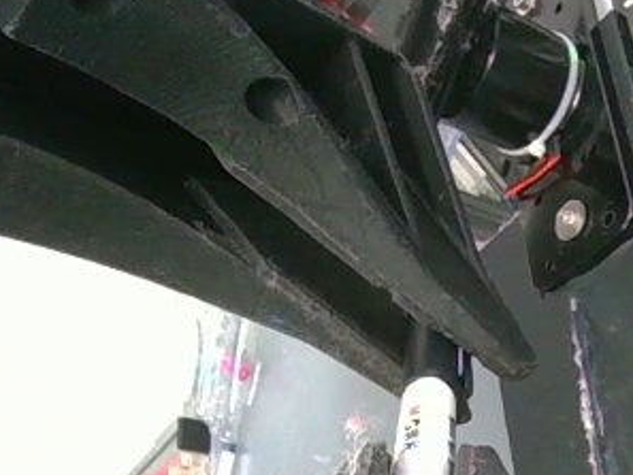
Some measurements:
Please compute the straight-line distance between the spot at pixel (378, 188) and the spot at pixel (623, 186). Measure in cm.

24.9 cm

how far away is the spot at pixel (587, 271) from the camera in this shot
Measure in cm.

41.6 cm

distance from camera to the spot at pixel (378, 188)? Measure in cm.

18.8 cm

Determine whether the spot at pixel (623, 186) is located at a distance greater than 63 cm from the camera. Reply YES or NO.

NO

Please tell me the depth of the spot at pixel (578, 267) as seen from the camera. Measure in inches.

16.5 in

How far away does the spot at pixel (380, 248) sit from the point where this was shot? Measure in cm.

17.4 cm

